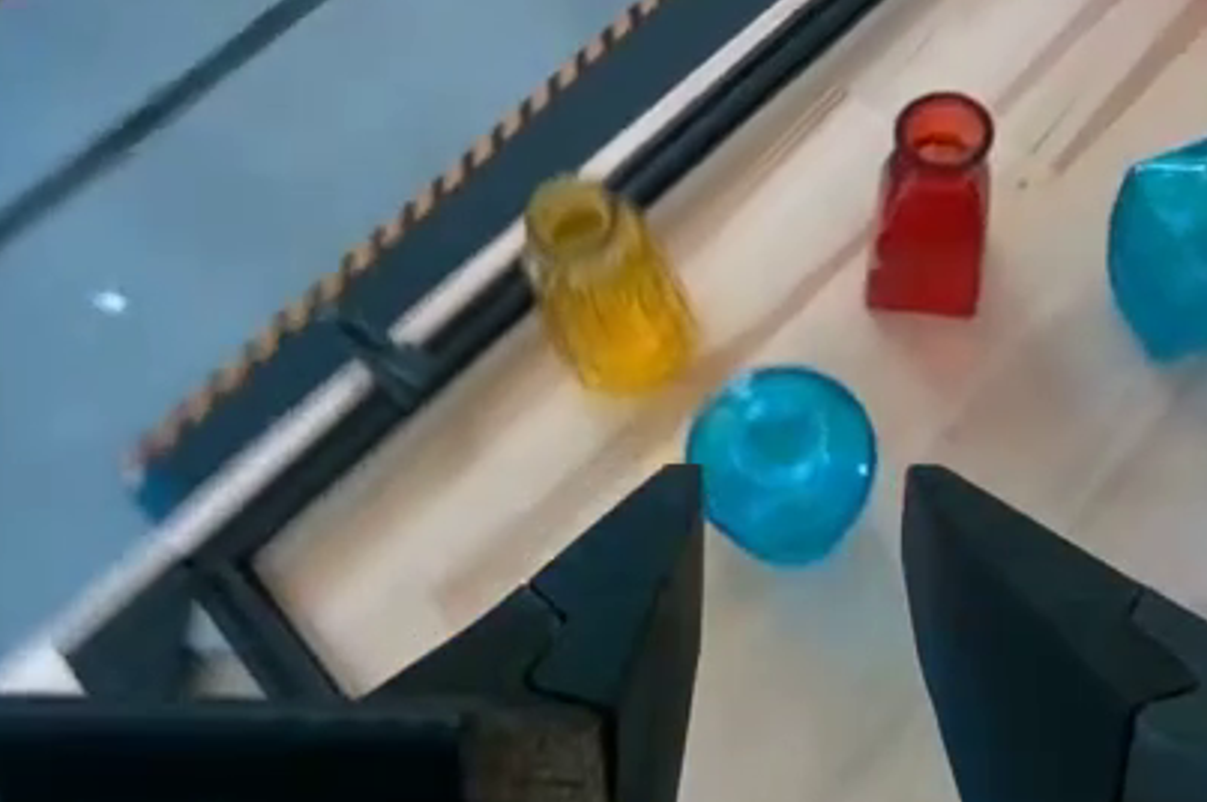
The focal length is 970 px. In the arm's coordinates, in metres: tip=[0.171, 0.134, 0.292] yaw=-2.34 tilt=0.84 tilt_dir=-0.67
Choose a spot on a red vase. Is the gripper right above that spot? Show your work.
Red vase: at (932, 231)
Where the gripper would land: (843, 748)
Offset right in the picture ≈ 0.047 m
Offset up in the picture ≈ 0.190 m
Picture right, in the arm's axes = (cos(yaw), sin(yaw)) = (cos(-2.34), sin(-2.34)) = (-0.696, -0.718)
Picture up, in the arm's axes = (-sin(yaw), cos(yaw)) = (0.718, -0.696)
Move = offset right · picture right + offset up · picture up = 0.047 · (-0.696, -0.718) + 0.190 · (0.718, -0.696) = (0.104, -0.166) m
Goal = tip + move = (0.171, 0.134) + (0.104, -0.166) = (0.275, -0.032) m
Distance to move = √(0.104² + (-0.166)²) = 0.196 m
Lined up (within 0.02 m)? 0.196 ≥ 0.02, so no
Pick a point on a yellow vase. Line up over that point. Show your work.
Yellow vase: at (618, 318)
Where the gripper would land: (843, 748)
Offset right in the picture ≈ -0.083 m
Offset up in the picture ≈ 0.159 m
Picture right, in the arm's axes = (cos(yaw), sin(yaw)) = (cos(-2.34), sin(-2.34)) = (-0.696, -0.718)
Picture up, in the arm's axes = (-sin(yaw), cos(yaw)) = (0.718, -0.696)
Move = offset right · picture right + offset up · picture up = -0.083 · (-0.696, -0.718) + 0.159 · (0.718, -0.696) = (0.172, -0.051) m
Goal = tip + move = (0.171, 0.134) + (0.172, -0.051) = (0.343, 0.083) m
Distance to move = √(0.172² + (-0.051)²) = 0.179 m
Lined up before moving (within 0.02 m)? 0.179 ≥ 0.02, so no
